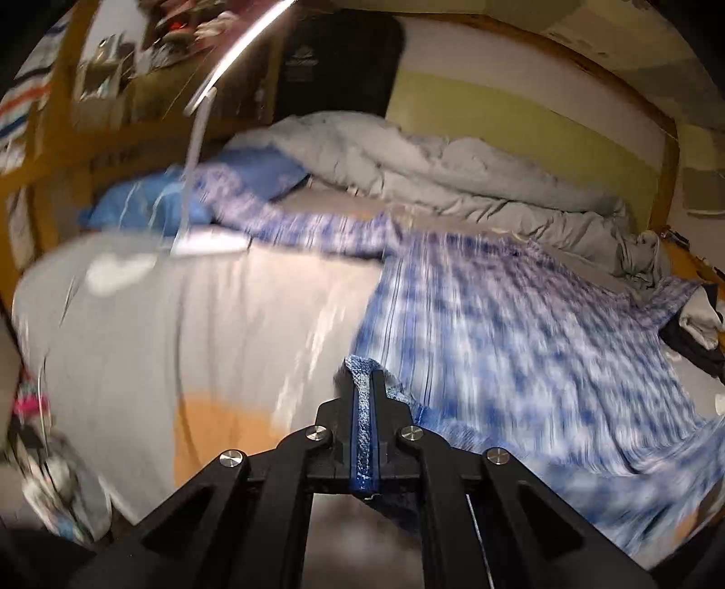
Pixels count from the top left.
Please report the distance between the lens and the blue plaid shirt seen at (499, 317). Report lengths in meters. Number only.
0.354
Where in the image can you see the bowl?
can't see any bowl
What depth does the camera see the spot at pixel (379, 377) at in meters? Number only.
0.115
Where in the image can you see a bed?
(159, 317)
